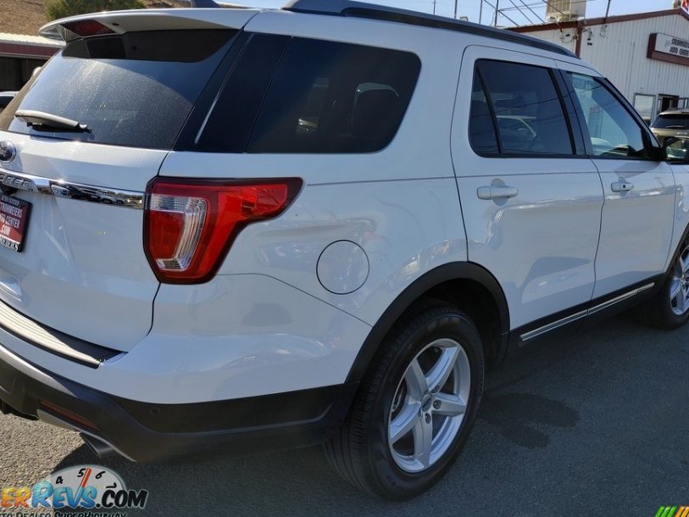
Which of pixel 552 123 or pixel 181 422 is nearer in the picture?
pixel 181 422

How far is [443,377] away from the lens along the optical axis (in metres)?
2.61

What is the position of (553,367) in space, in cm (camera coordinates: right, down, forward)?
(136, 71, 400)

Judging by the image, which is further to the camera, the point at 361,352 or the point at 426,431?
the point at 426,431

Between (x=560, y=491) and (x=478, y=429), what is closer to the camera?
(x=560, y=491)

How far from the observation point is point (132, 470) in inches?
107

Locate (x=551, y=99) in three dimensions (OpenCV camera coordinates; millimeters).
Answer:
(1107, -852, 3260)

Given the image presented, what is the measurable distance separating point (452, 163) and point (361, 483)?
1.31m

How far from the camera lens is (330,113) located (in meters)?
2.14

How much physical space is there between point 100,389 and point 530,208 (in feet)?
6.48

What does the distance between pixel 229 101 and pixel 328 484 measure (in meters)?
1.70

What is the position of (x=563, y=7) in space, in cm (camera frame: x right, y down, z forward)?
(798, -918, 2213)

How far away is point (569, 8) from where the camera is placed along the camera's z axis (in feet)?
71.4

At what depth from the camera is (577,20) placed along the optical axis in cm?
2041

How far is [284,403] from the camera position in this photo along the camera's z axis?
2023 millimetres

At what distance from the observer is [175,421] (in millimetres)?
1873

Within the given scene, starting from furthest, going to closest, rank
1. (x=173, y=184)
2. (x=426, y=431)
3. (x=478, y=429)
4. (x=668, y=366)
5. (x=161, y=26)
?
(x=668, y=366)
(x=478, y=429)
(x=426, y=431)
(x=161, y=26)
(x=173, y=184)

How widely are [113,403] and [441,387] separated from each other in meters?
1.40

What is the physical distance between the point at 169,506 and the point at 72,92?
66.4 inches

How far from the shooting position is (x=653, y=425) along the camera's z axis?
3.28 meters

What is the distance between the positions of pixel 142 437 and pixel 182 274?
530 mm

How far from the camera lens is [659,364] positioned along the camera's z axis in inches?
161

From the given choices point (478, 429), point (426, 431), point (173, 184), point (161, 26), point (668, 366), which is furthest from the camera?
point (668, 366)
